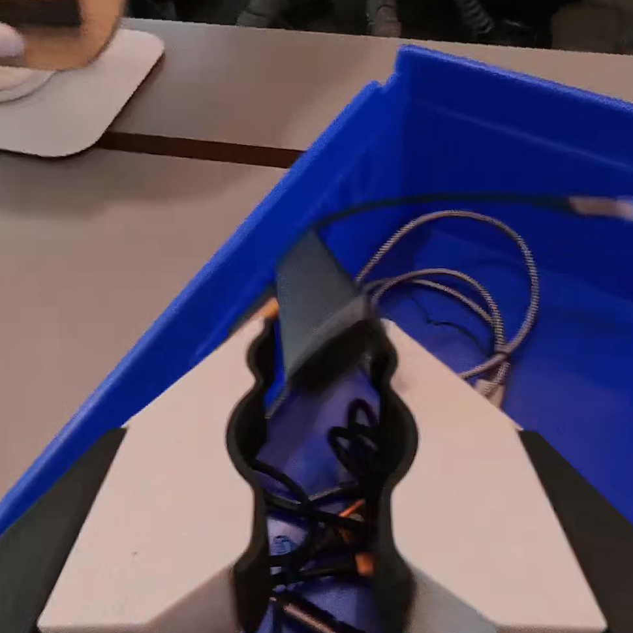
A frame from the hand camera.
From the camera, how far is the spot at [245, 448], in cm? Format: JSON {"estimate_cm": 10.1}
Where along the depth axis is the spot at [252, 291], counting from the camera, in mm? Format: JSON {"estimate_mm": 225}
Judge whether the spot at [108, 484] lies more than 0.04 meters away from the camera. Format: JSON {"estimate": true}
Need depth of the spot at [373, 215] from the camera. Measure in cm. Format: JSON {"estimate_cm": 31.1}
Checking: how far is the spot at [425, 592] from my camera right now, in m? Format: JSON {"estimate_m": 0.065}
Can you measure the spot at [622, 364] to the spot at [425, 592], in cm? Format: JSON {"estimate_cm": 26.8}
